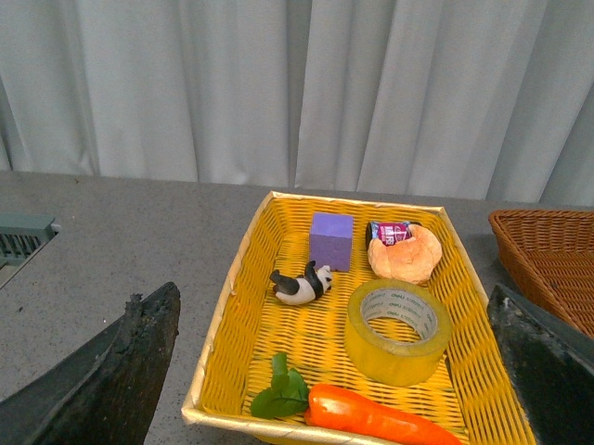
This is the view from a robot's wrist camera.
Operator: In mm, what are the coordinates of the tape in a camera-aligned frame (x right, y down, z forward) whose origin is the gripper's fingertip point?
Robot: (86, 112, 252)
